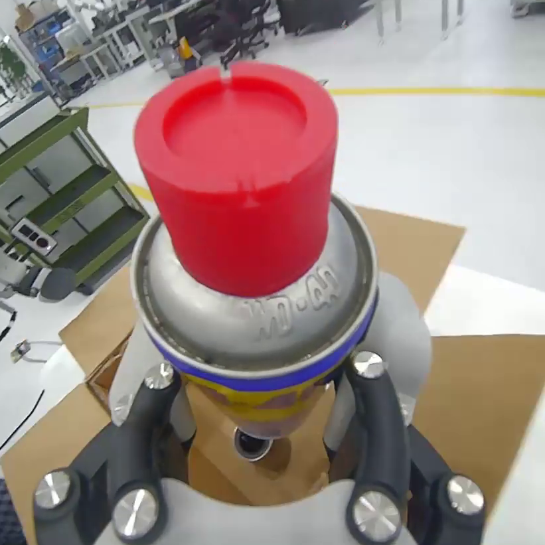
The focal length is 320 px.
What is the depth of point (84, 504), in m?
0.07
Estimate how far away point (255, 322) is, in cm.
7.1
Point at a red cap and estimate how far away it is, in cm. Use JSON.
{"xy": [237, 155], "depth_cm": 5.2}
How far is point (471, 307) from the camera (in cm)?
42.9
